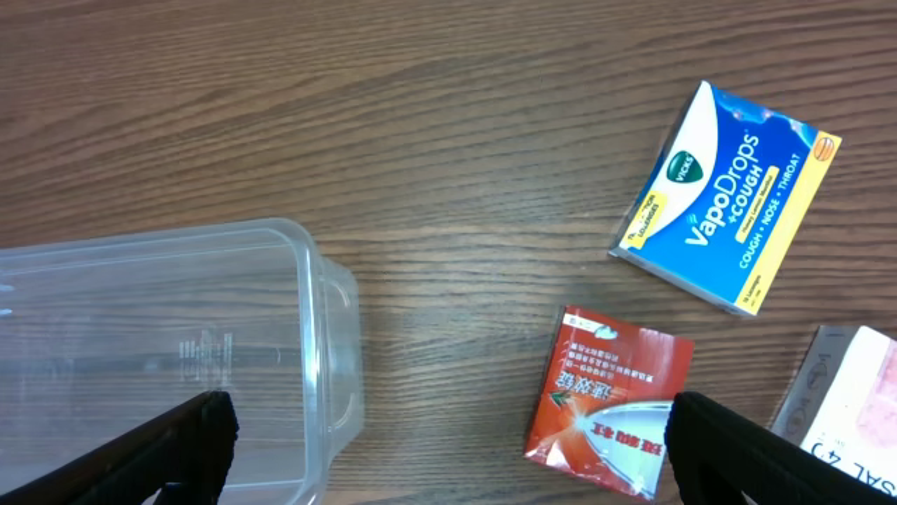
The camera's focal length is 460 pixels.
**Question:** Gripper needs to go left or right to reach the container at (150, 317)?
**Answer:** left

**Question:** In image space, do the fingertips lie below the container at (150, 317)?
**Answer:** yes

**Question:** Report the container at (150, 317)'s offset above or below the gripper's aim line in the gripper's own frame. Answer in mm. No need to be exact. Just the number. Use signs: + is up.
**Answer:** -104

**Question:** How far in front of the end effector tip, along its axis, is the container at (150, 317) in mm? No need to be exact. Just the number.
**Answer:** 197

